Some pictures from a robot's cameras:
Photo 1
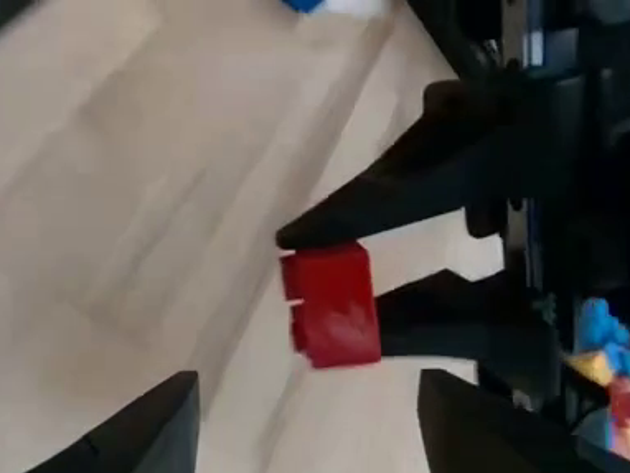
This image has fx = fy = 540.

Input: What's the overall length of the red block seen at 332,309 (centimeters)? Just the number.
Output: 3.3
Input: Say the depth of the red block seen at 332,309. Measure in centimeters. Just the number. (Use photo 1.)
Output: 14.5
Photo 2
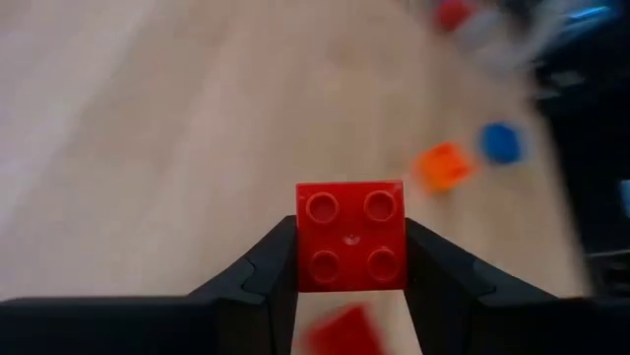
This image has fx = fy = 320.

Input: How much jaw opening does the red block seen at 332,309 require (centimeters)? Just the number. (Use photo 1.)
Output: 2.3
